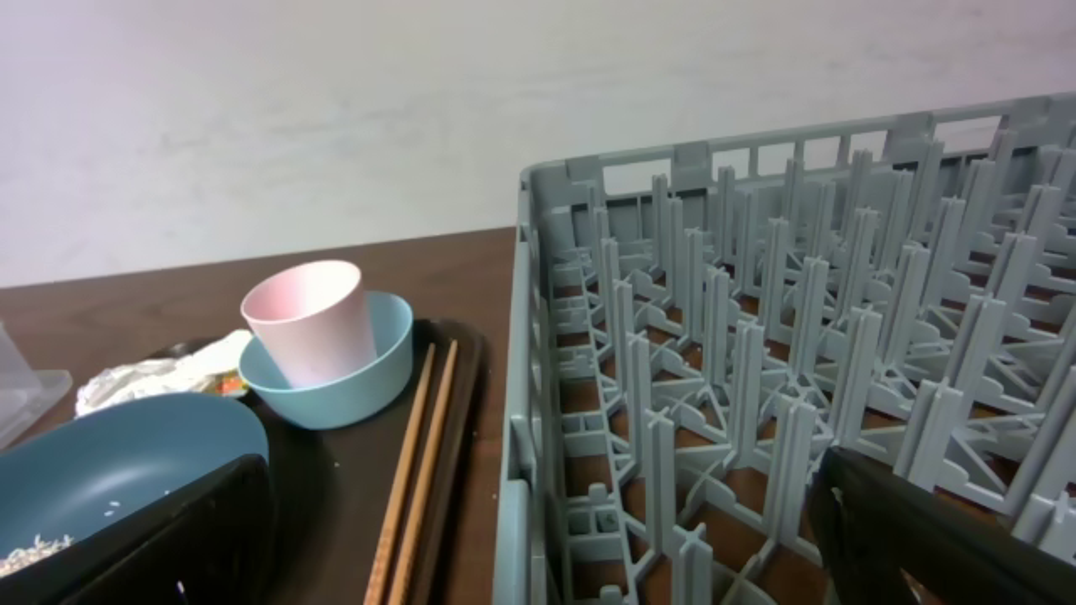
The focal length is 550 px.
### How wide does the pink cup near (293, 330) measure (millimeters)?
65

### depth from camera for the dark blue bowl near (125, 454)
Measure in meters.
0.34

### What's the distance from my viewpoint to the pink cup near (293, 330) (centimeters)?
32

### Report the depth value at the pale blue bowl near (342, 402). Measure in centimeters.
35

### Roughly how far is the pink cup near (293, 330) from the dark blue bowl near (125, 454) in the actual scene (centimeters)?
14

